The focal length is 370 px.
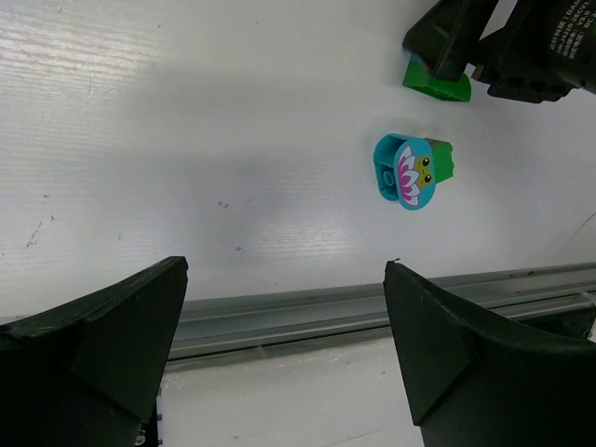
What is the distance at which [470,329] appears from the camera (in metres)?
0.078

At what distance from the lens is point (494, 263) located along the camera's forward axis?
431mm

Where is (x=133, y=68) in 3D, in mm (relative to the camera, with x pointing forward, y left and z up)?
(233, 106, 102)

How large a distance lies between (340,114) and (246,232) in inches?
4.84

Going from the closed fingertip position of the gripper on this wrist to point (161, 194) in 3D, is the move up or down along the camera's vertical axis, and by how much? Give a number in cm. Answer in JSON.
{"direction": "up", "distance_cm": 4.0}

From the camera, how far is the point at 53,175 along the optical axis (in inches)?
9.32

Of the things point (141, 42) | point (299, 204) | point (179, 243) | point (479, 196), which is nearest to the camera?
point (141, 42)

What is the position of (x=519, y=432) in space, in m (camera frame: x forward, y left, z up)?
(0.063, -0.039, -0.036)

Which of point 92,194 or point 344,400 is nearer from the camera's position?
point 92,194

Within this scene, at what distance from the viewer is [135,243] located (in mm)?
271

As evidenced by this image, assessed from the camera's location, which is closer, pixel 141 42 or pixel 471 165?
pixel 141 42

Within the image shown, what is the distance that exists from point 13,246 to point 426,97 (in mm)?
339

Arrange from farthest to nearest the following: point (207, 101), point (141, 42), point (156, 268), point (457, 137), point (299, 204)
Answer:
point (457, 137) → point (299, 204) → point (207, 101) → point (141, 42) → point (156, 268)

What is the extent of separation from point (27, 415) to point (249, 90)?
0.239 m

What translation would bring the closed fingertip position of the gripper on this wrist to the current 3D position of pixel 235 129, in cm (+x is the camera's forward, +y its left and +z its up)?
(12.0, 4.0, 8.8)

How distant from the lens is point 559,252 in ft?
1.552

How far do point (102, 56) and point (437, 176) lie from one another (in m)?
0.265

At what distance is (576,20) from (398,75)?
0.136 m

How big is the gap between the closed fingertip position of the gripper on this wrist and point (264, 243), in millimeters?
162

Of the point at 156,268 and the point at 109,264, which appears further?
the point at 109,264

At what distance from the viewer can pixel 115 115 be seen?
0.783 ft

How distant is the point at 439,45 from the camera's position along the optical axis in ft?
0.818

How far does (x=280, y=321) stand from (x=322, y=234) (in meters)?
0.097

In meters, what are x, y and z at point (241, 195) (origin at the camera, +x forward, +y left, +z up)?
(0.288, 0.044, 0.025)

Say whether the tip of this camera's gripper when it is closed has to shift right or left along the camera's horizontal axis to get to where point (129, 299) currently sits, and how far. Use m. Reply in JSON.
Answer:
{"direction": "left", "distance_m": 0.041}

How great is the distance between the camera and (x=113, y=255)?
10.54 inches

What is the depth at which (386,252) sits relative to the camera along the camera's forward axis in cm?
36.3
